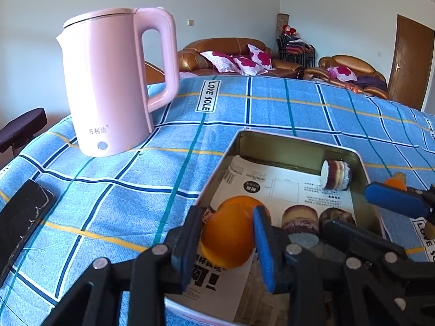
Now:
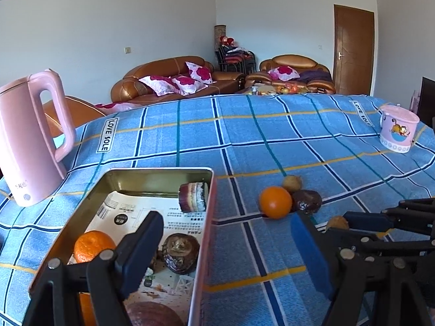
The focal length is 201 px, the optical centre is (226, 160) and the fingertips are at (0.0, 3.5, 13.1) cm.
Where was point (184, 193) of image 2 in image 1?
[333, 170]
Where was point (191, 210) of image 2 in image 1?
[332, 187]
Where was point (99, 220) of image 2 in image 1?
[227, 184]
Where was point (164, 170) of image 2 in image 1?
[306, 141]
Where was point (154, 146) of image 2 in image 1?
[266, 117]
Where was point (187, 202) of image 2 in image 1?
[335, 178]
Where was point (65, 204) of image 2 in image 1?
[164, 160]
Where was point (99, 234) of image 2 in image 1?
[253, 200]
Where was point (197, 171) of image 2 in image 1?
[338, 150]
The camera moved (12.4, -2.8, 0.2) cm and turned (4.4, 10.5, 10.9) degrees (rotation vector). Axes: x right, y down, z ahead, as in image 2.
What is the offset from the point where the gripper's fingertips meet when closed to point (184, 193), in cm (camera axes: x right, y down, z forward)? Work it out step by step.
Match in image 1: (333, 170)
Lens distortion: too large to triangulate
Depth ~ 20.9 cm
Right of the camera = (x - centre x) * depth / focal length = (184 - 226) * 20.9 / 201 = -4.4 cm
Down from the camera = (y - centre y) * depth / focal length = (193 - 160) * 20.9 / 201 = 3.4 cm
Offset = (right, down, depth) - fingertips = (-4.4, 3.4, 20.9) - (0.0, 3.5, 13.1) = (-4.4, -0.1, 7.8) cm
Between the fingers? no
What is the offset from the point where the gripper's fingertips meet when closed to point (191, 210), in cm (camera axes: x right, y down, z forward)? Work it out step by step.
Match in image 1: (332, 187)
Lens distortion: too large to triangulate
Depth ~ 21.2 cm
Right of the camera ~ -3.8 cm
Down from the camera ~ 5.4 cm
Offset = (right, down, depth) - fingertips = (-3.8, 5.4, 21.2) - (0.0, 3.5, 13.1) = (-3.8, 1.9, 8.1) cm
Between the fingers? no
